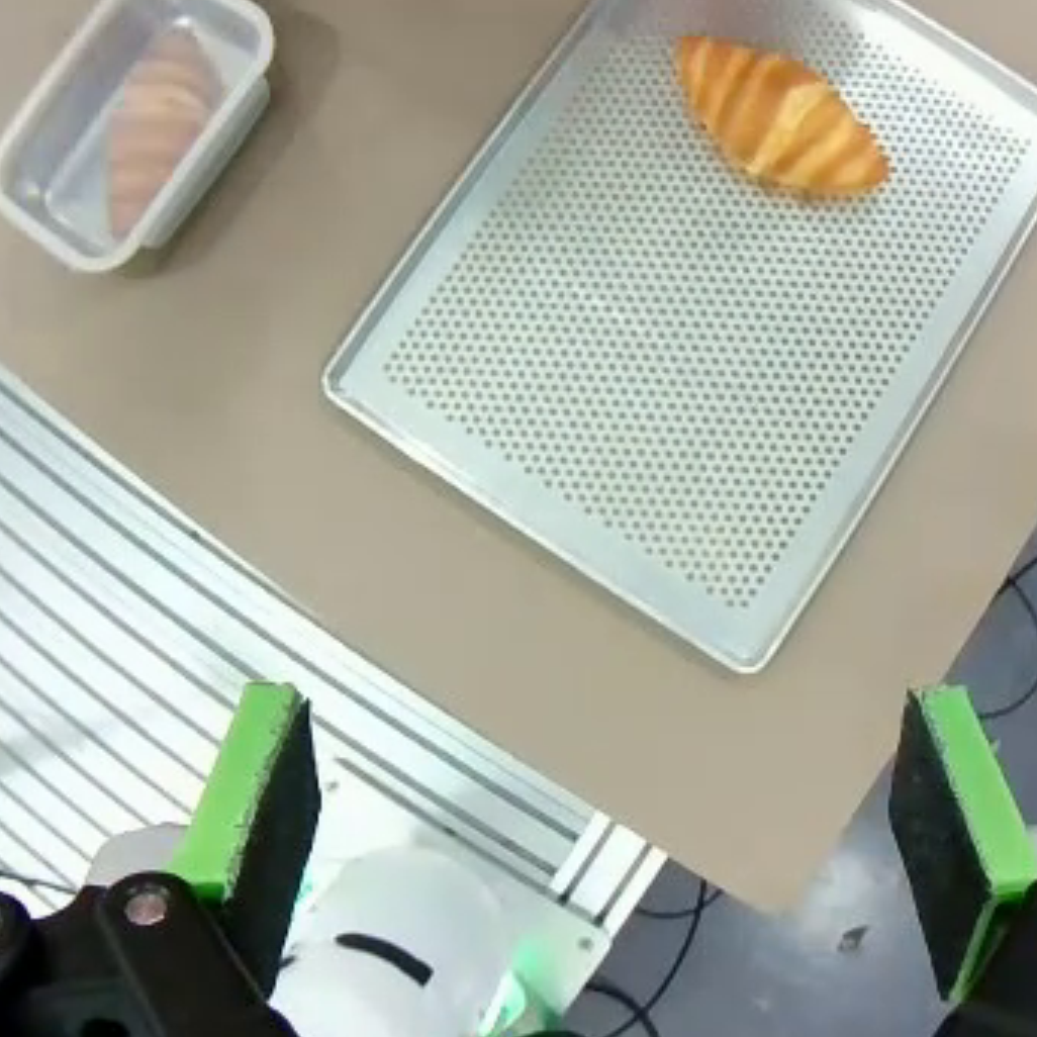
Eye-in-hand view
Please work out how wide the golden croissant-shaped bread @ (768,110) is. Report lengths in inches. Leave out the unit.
2.9

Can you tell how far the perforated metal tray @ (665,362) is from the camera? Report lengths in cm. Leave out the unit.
64.0

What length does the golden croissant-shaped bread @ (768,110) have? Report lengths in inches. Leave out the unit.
5.2

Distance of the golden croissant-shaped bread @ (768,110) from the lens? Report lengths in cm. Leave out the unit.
61.3

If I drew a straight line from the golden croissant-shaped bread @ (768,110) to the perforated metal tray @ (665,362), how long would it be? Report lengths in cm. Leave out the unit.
15.8

